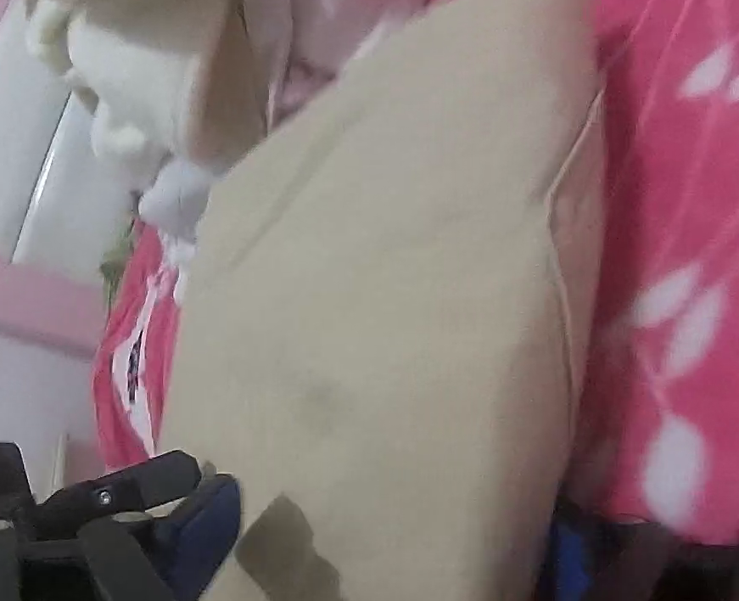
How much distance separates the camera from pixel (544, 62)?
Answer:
The camera is 14.6 cm from pixel (544, 62).
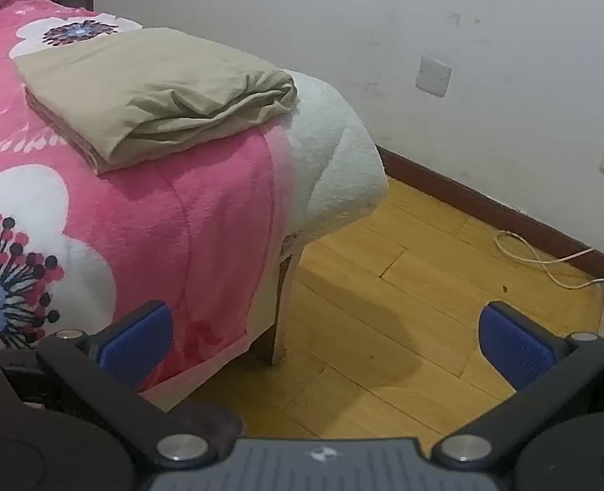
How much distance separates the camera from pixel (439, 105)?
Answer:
The camera is 112.3 cm from pixel (439, 105).
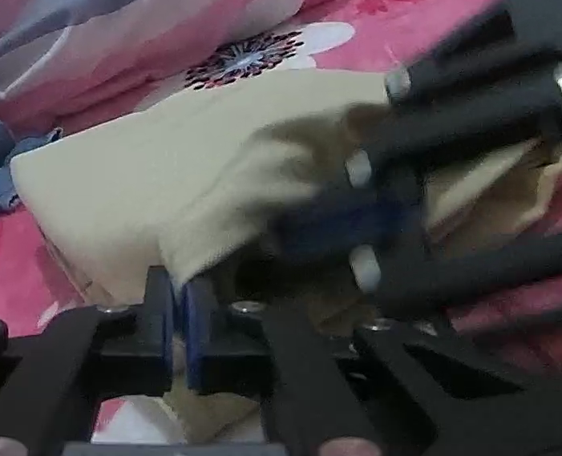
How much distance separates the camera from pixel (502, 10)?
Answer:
The camera is 15.8 cm from pixel (502, 10).
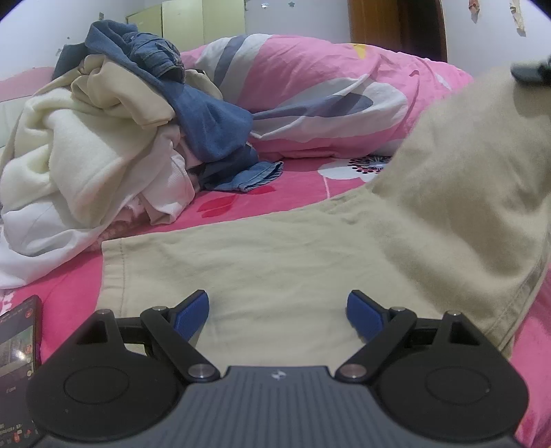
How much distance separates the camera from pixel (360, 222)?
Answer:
The camera is 21.6 cm from pixel (360, 222).
